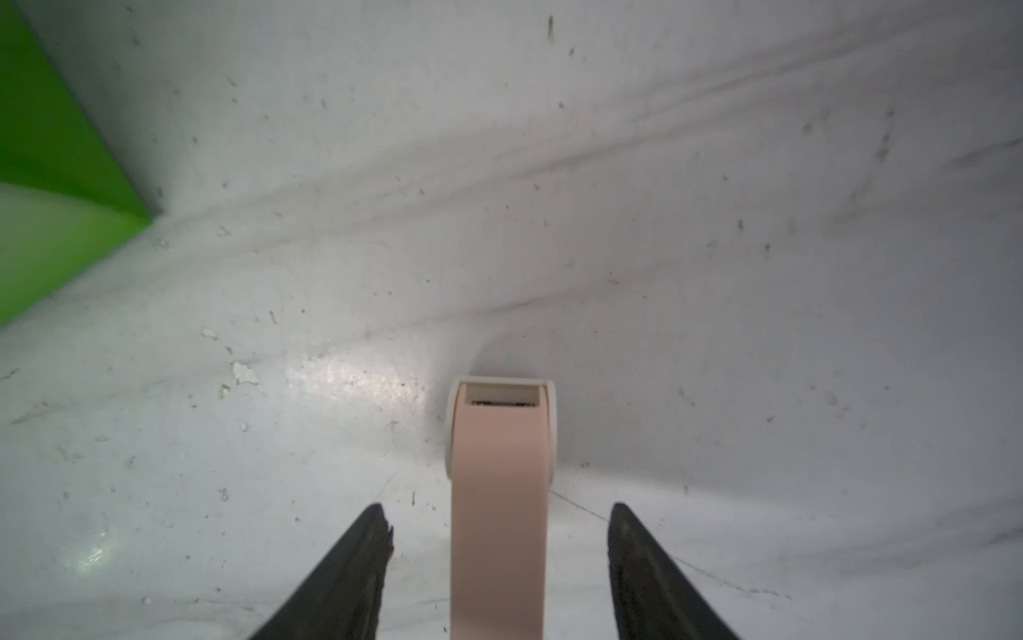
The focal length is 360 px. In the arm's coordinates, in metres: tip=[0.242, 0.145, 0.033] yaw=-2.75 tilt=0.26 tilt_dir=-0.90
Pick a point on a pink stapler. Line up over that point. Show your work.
Pink stapler: pixel (501, 438)
Where the gripper would land: (499, 524)
Offset right in the image ~ 0.000 m
Offset up in the image ~ 0.024 m
Image right, in the arm's axes = (cos(yaw), sin(yaw)) = (cos(-2.75), sin(-2.75)) = (-0.924, -0.382)
Image up, in the arm's axes = (-sin(yaw), cos(yaw)) = (0.382, -0.924)
Move = offset right * image right + offset up * image up = 0.000 * (-0.924, -0.382) + 0.024 * (0.382, -0.924) = (0.009, -0.022) m
Target = tip + move = (0.242, 0.145) + (0.009, -0.022) = (0.251, 0.123) m
Distance to move = sqrt(0.009**2 + (-0.022)**2) = 0.024 m
Lined up before the move (within 0.02 m)? 0.024 >= 0.02, so no
